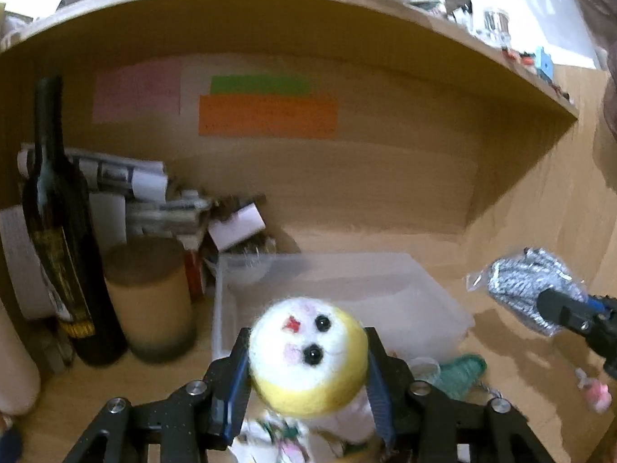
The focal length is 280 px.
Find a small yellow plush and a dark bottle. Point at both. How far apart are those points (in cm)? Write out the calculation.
Small yellow plush: at (308, 349), depth ≈ 8.9 cm
Dark bottle: at (71, 255), depth ≈ 17.1 cm
Offset across the image ≈ 20.4 cm
Depth offset = 17.1 - 8.9 = 8.2 cm
Distance = sqrt(offset across the image^2 + depth offset^2) = sqrt(20.4^2 + 8.2^2) = 22.0 cm
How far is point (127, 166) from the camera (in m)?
0.225
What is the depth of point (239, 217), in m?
0.346
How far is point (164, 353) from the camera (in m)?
0.248
